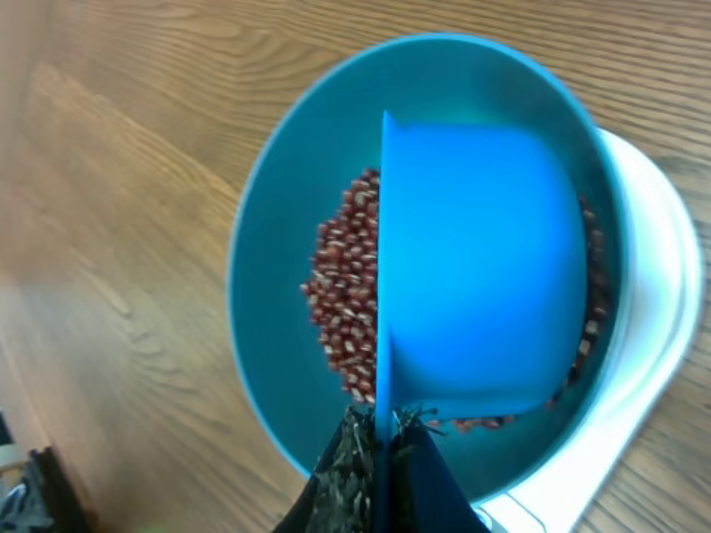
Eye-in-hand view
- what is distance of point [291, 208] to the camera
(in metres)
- roughly 0.223 m
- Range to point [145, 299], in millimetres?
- roughly 466 mm
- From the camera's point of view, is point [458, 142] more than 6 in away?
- nope
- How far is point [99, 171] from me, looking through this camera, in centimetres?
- roughly 55.6 cm
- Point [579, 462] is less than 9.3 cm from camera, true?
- nope
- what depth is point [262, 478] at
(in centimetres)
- roughly 34.3 cm
